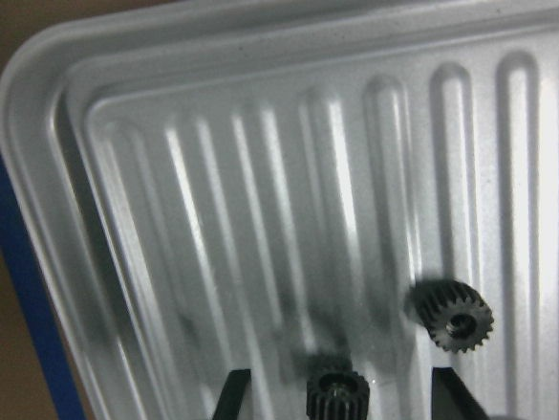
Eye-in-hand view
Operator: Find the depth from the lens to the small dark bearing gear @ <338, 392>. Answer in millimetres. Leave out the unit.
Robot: 150
